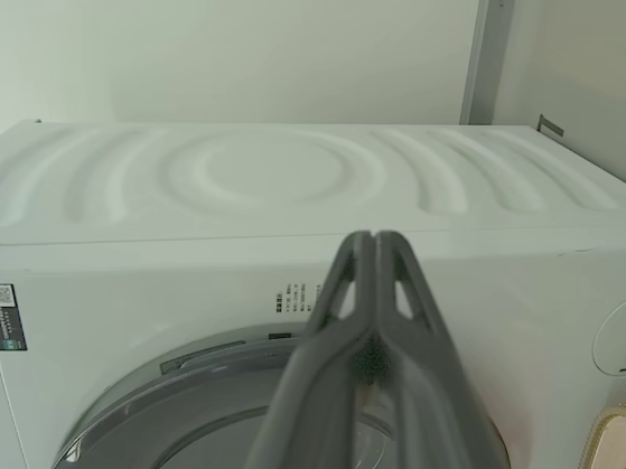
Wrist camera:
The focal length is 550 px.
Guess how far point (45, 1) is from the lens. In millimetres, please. 652 mm, roughly.
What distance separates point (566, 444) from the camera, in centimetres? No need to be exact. 50 cm.
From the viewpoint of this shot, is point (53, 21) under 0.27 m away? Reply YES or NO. NO
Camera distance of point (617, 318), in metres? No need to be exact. It's roughly 0.44 m from the lens.
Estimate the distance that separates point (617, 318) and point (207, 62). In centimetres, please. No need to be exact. That's roughly 55 cm.
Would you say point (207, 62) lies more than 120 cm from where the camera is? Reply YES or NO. NO
